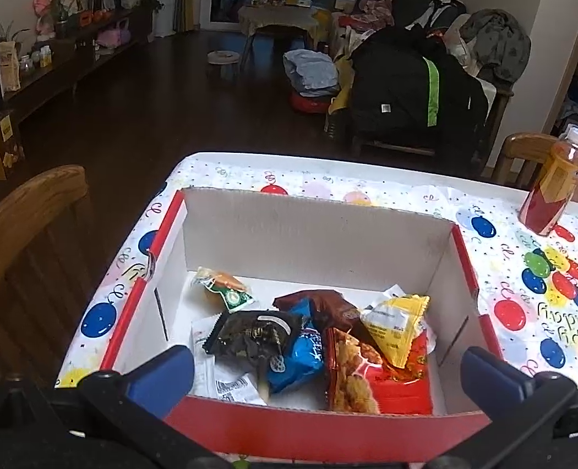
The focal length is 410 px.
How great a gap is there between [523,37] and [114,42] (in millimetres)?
3180

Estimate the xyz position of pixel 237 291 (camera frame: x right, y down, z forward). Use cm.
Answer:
(-5.0, 5.4, 39.1)

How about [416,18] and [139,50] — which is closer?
[416,18]

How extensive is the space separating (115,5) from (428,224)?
4.114 metres

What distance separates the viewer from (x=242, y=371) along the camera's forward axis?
13.12 inches

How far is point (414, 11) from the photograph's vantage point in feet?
10.288

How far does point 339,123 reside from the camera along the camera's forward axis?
218.7 cm

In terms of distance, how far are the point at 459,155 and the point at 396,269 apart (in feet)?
5.826

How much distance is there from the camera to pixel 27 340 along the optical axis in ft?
1.682

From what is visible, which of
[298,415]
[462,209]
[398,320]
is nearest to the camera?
[298,415]

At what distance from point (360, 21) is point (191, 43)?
1773mm

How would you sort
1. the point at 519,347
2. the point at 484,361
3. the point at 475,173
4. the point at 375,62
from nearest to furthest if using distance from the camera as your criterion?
1. the point at 484,361
2. the point at 519,347
3. the point at 375,62
4. the point at 475,173

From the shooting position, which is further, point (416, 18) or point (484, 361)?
point (416, 18)

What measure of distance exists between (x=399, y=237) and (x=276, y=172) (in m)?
0.278

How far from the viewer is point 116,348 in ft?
0.813

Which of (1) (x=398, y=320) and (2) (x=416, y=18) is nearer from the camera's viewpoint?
(1) (x=398, y=320)

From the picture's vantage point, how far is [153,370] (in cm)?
11.0

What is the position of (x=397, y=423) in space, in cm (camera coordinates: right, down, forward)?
(6.6, 11.9, 23.2)

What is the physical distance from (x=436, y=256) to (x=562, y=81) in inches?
85.98

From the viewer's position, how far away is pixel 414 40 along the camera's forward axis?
1.942 m

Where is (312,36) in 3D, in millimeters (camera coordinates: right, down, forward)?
(163, -1667, 3159)

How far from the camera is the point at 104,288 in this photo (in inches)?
16.30

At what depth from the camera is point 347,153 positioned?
2.209 m
